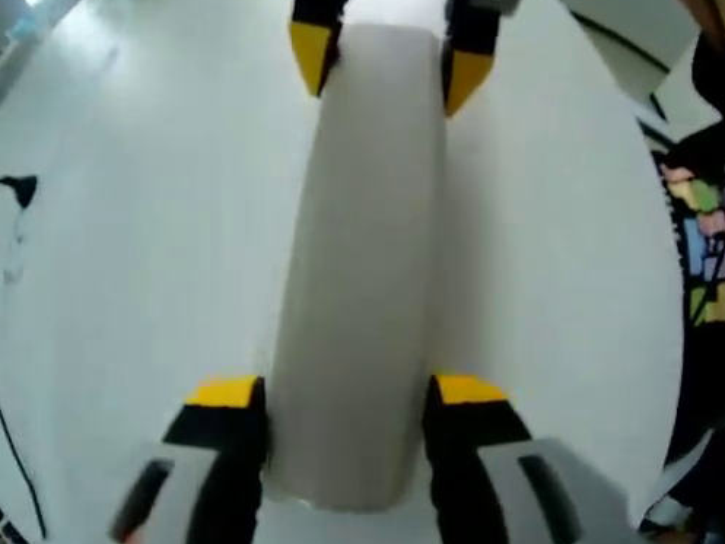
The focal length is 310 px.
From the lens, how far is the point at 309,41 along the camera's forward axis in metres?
0.108

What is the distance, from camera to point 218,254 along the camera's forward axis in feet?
0.481

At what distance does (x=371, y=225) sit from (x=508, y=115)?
0.141 meters

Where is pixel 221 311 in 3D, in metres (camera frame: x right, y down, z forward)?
(-0.070, 0.021, 0.141)

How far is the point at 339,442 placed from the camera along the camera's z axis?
88 millimetres

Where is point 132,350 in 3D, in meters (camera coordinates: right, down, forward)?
(-0.131, 0.050, 0.135)

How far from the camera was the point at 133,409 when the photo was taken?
12.8 centimetres

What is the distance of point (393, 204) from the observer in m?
0.103

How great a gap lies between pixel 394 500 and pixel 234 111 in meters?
0.226

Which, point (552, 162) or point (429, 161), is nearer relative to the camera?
point (429, 161)

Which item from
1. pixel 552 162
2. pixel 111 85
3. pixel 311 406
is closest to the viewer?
pixel 311 406

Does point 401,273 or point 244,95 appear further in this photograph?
point 244,95

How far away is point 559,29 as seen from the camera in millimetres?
196

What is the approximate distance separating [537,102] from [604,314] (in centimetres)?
15.0

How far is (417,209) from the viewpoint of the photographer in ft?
0.339

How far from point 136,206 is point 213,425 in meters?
0.157

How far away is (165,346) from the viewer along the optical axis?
0.447 ft

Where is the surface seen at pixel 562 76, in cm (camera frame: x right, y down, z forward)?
(17.4, -15.8, 17.7)

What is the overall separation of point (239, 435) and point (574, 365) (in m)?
0.160

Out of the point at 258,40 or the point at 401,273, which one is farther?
the point at 258,40

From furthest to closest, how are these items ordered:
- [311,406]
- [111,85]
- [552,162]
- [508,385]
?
[111,85], [552,162], [508,385], [311,406]

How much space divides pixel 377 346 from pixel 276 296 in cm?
6.6

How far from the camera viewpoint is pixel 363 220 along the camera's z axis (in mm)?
102
